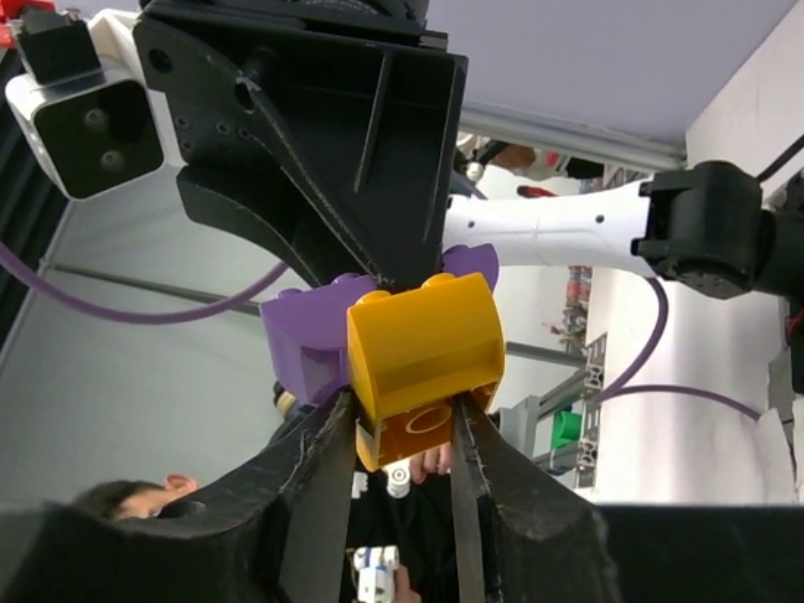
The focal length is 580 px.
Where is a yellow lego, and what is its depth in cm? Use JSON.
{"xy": [426, 354], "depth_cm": 12.7}
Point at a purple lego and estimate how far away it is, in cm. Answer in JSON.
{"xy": [311, 339], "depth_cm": 13.8}
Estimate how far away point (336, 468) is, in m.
0.11
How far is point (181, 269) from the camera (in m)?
2.52
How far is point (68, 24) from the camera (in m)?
0.20
